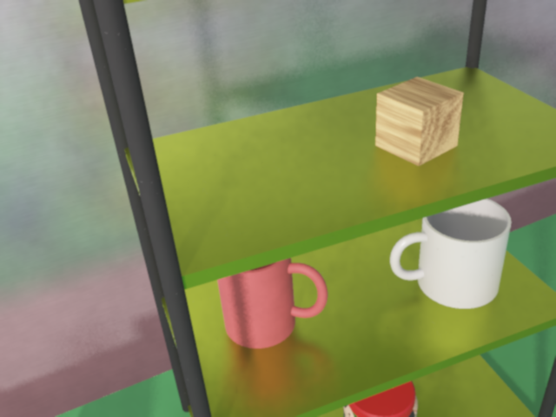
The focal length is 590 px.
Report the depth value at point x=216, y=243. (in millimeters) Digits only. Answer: 422
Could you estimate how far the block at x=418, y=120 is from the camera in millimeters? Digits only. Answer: 470
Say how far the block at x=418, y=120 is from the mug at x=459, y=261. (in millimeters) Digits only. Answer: 179
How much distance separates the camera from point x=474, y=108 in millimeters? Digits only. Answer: 572
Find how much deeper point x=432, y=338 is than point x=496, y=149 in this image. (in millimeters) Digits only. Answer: 82
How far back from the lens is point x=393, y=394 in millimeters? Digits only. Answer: 629
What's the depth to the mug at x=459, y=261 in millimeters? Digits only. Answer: 582
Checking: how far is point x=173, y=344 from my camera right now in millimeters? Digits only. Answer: 703
